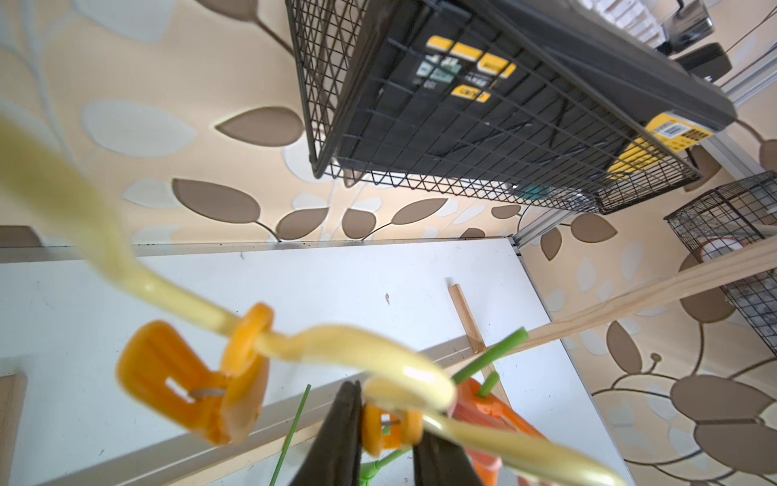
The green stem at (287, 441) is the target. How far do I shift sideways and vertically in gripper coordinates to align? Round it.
12cm left and 26cm down.
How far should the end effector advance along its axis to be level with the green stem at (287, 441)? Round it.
Approx. 13cm.
